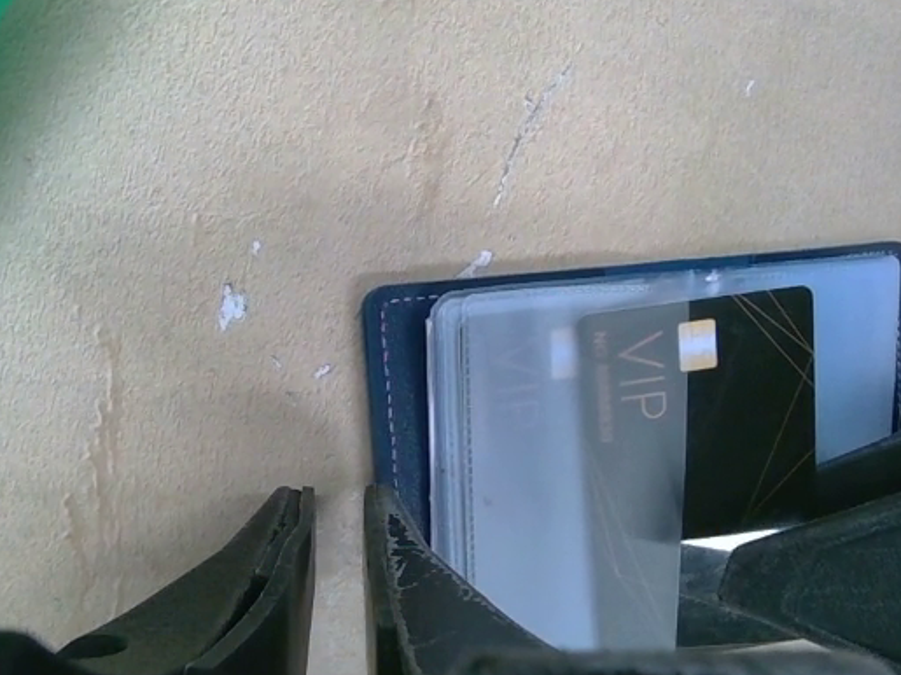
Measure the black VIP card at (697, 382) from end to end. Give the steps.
Actual size: about 5.6 cm
Edges: (691, 301), (710, 534)
Size in pixels = sqrt((710 - 691)^2 + (534 - 301)^2) = 234 px
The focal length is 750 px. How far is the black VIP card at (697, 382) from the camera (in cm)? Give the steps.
Distance from the camera = focal length * actual size / size in pixels = 750 * 5.6 / 234 = 17.9 cm
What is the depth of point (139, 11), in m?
0.134
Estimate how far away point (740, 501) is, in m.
0.181
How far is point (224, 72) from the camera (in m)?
0.141
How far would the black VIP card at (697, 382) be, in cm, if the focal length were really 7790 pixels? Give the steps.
Distance from the camera = focal length * actual size / size in pixels = 7790 * 5.6 / 234 = 186.4 cm
